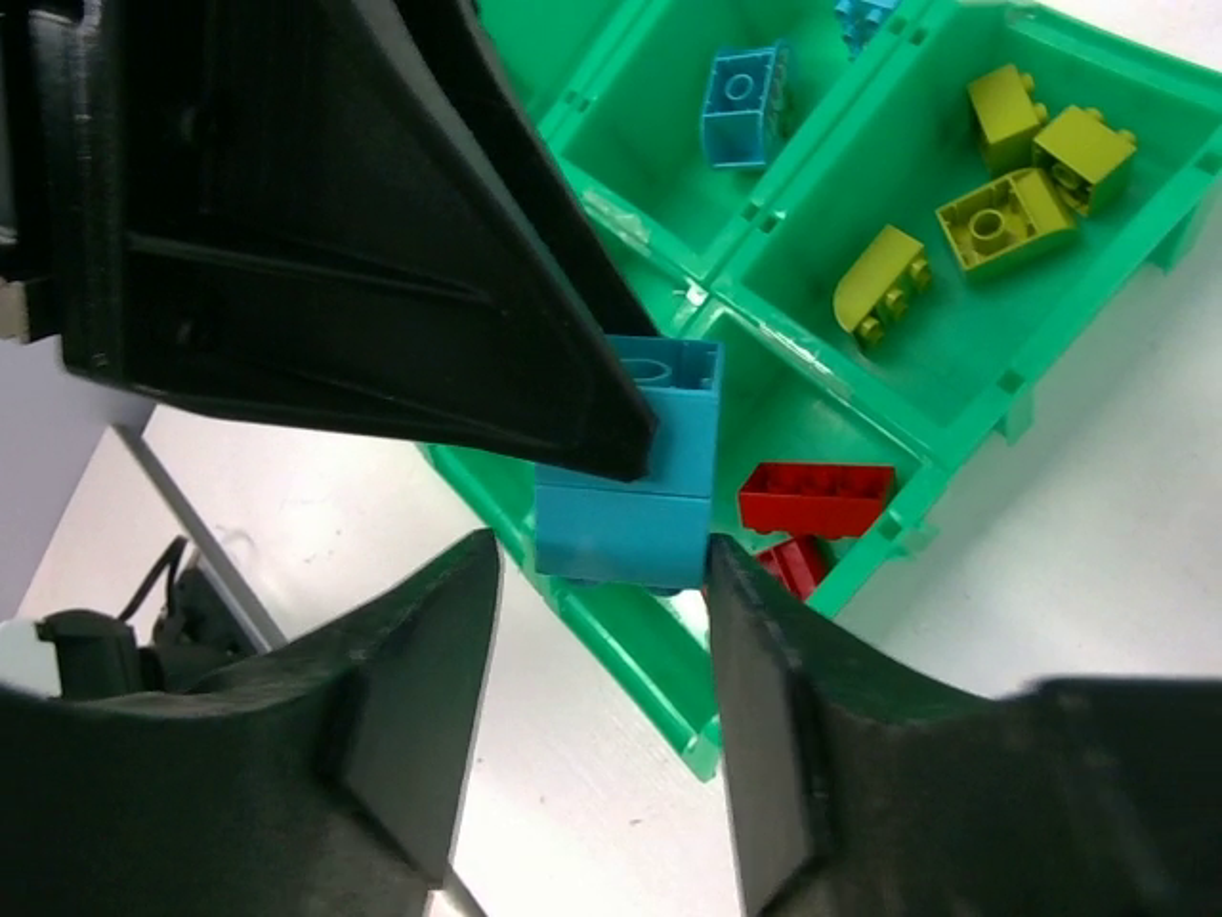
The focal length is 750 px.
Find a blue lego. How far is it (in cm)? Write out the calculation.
Location: (745, 96)
Opposite edges: (738, 167), (749, 51)
Span in the image = sqrt((749 - 738)^2 + (167 - 51)^2) = 117 px
Real span: about 5.4 cm
Distance = focal length * real span / span in the image = 750 * 5.4 / 117 = 34.6 cm
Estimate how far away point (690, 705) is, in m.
0.340
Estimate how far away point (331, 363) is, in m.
0.118
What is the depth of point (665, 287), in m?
0.409
